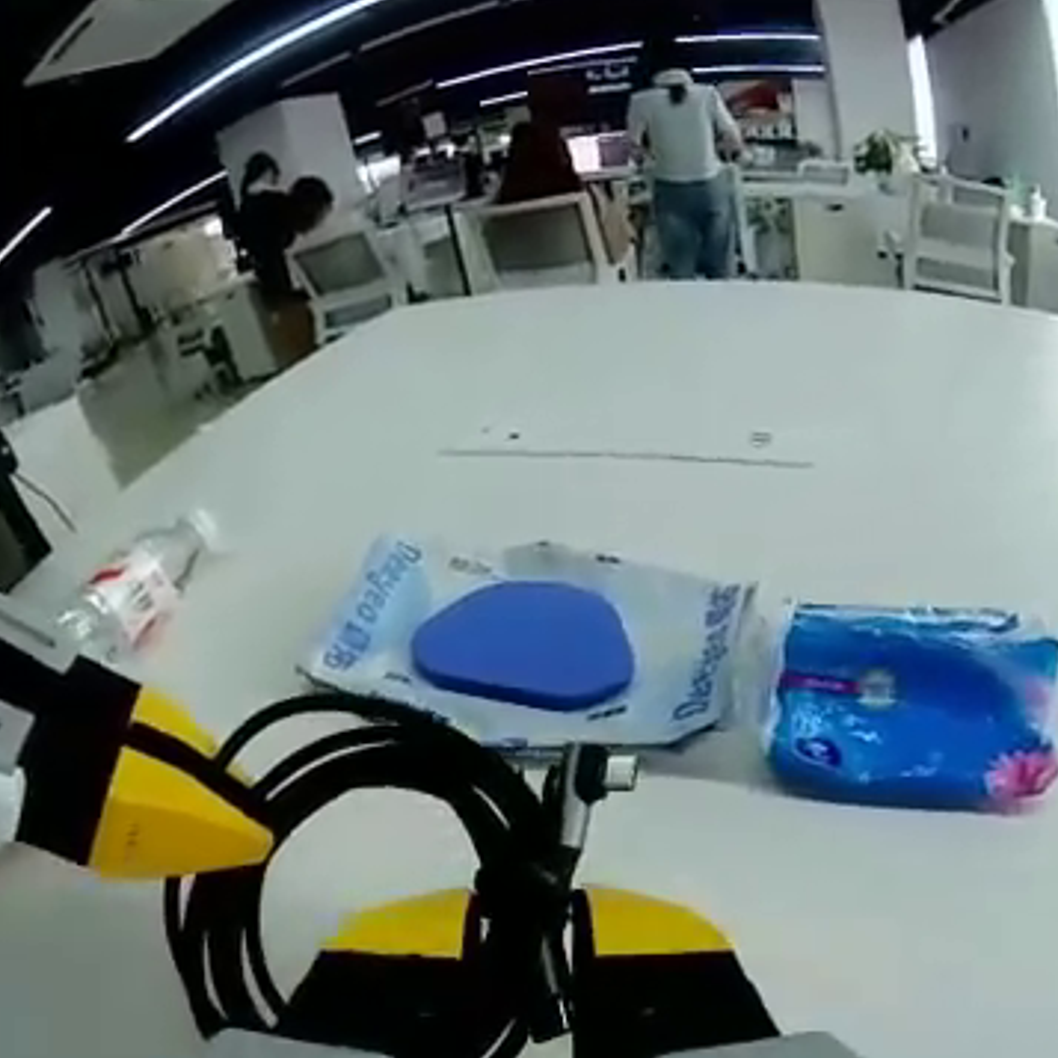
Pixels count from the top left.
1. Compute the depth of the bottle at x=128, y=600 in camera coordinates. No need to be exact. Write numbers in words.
fourteen inches
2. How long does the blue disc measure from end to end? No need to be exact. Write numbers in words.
four inches
